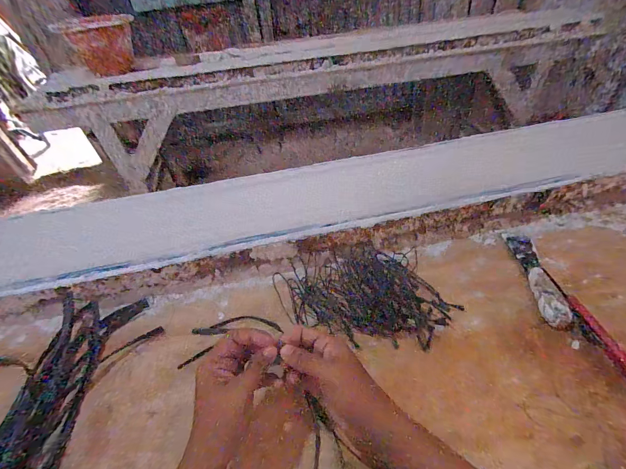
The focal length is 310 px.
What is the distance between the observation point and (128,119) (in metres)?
1.24

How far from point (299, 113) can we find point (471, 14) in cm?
86.5

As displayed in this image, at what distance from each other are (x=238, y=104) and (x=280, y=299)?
1.07 metres

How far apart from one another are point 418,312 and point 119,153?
4.666 ft

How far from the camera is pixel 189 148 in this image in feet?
4.62

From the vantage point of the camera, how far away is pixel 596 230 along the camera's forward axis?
0.52 metres

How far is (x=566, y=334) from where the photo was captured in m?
0.39

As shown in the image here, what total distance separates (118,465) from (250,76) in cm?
126.6

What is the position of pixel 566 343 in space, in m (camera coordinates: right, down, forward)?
(0.313, 0.135, 0.385)

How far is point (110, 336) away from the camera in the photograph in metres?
0.43

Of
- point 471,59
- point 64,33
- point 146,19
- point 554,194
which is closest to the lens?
point 554,194

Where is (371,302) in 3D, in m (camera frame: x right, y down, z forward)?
(0.084, 0.097, 0.447)

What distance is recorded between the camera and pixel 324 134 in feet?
4.75

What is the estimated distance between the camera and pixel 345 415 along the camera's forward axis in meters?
0.34

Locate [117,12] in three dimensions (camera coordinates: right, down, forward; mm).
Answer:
(-727, -825, 1158)

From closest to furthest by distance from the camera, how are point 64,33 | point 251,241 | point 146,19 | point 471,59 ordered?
1. point 251,241
2. point 64,33
3. point 146,19
4. point 471,59

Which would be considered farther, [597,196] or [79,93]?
[79,93]

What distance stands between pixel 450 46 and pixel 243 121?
95.8 centimetres

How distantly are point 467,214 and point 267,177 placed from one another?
376mm

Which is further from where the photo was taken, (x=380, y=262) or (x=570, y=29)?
(x=570, y=29)

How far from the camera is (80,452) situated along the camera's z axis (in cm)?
33.9

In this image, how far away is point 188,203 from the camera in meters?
0.60

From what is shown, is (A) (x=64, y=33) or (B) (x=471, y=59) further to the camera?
(B) (x=471, y=59)
